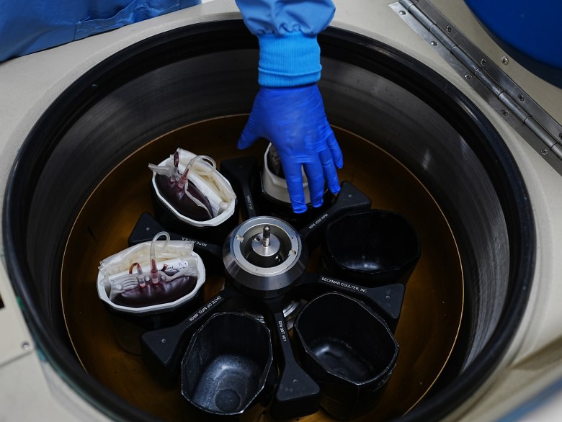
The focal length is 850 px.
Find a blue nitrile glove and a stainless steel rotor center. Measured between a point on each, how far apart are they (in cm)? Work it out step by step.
Blue nitrile glove: pixel (297, 140), depth ≈ 123.4 cm
Stainless steel rotor center: pixel (264, 255), depth ≈ 122.6 cm
Gap in the image plane ≈ 17.4 cm
Depth gap = 123.4 − 122.6 = 0.8 cm
Distance = √(gap in the image plane² + depth gap²) = √(17.4² + 0.8²) = 17.4 cm
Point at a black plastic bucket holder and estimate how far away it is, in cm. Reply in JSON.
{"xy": [346, 353], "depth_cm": 125.4}
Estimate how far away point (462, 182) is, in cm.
130.6
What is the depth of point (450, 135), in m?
1.288
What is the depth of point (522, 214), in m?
1.117
